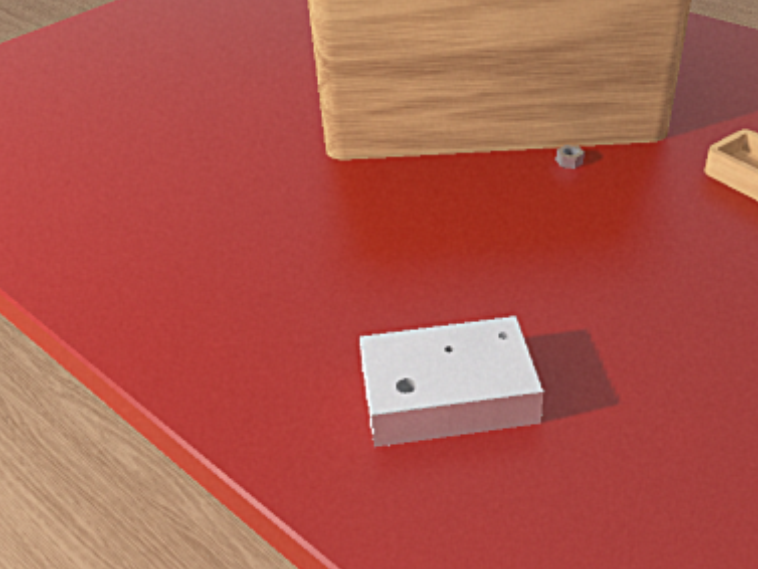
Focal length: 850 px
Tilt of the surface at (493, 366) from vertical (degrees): 90
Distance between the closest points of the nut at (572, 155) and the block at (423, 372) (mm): 180
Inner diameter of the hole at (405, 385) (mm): 10
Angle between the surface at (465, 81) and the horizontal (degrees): 90
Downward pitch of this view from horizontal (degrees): 40
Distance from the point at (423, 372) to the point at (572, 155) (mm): 237
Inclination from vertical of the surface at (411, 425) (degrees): 0
